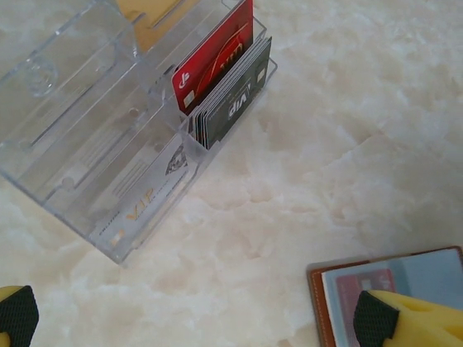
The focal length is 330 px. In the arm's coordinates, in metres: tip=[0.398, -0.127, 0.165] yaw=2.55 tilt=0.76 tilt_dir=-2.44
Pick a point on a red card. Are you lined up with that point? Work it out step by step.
Red card: at (215, 59)
Going straight down, the gripper lands at: (142, 286)
Error right in the picture ≈ 0.036 m
Error up in the picture ≈ 0.149 m
Picture right, in the arm's axes = (cos(yaw), sin(yaw)) = (cos(2.55), sin(2.55)) = (-0.830, 0.558)
Picture up, in the arm's axes = (-sin(yaw), cos(yaw)) = (-0.558, -0.830)
Move = error right × picture right + error up × picture up = 0.036 × (-0.830, 0.558) + 0.149 × (-0.558, -0.830) = (-0.113, -0.104) m
New position = tip + move = (0.398, -0.127) + (-0.113, -0.104) = (0.285, -0.231) m
Distance to move = √((-0.113)² + (-0.104)²) = 0.154 m
Lined up (within 0.02 m)? 0.154 ≥ 0.02, so no
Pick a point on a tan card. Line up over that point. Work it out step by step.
Tan card: at (153, 5)
Going straight down, the gripper lands at: (142, 286)
Error right in the picture ≈ -0.010 m (measured parallel to the ground, though from here the point appears right of the landing spot)
Error up in the picture ≈ 0.161 m
Picture right, in the arm's axes = (cos(yaw), sin(yaw)) = (cos(2.55), sin(2.55)) = (-0.830, 0.558)
Picture up, in the arm's axes = (-sin(yaw), cos(yaw)) = (-0.558, -0.830)
Move = error right × picture right + error up × picture up = -0.010 × (-0.830, 0.558) + 0.161 × (-0.558, -0.830) = (-0.082, -0.139) m
New position = tip + move = (0.398, -0.127) + (-0.082, -0.139) = (0.316, -0.266) m
Distance to move = √((-0.082)² + (-0.139)²) = 0.161 m
Lined up to begin with (within 0.02 m)? 0.161 ≥ 0.02, so no
